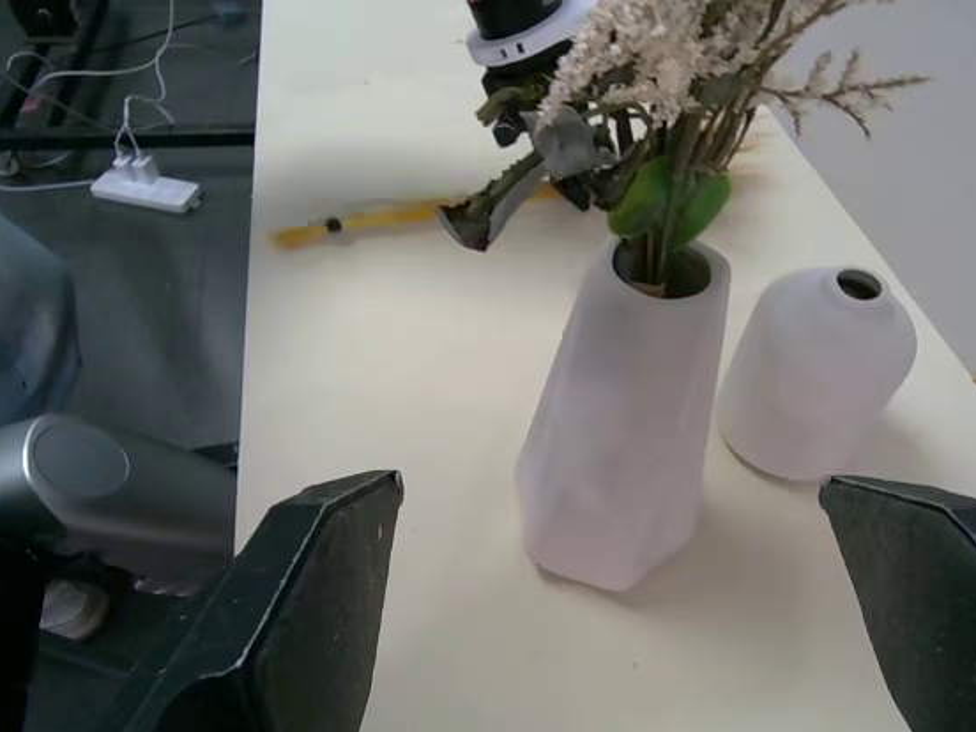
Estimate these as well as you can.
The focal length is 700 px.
* **the shorter vase span across:** 7 cm.
* **the shorter vase span:** 10 cm.
* **the shorter vase distance from lens:** 29 cm.
